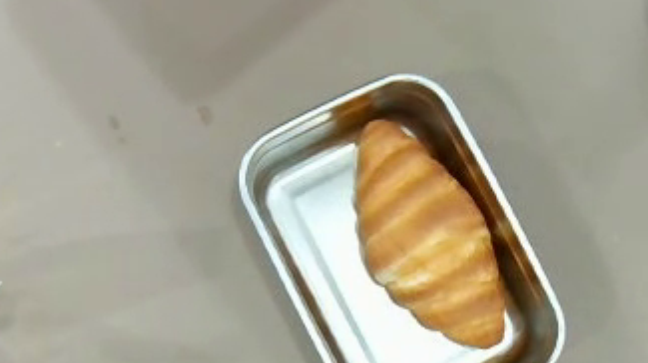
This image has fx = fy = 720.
Input: What is the distance between the camera and the bread at column 421, row 226? Give it in cm. Tell me briefly.
Output: About 39.0 cm from the camera.
Input: Ignore everything else; how wide is the bread at column 421, row 226? Give it in cm. Answer in a sentence.
Output: It's about 7.0 cm across.
Input: How long would the bread at column 421, row 226 be if I held it up to a ruler? Give it in cm. Answer in a sentence.
Output: It measures roughly 12.6 cm.
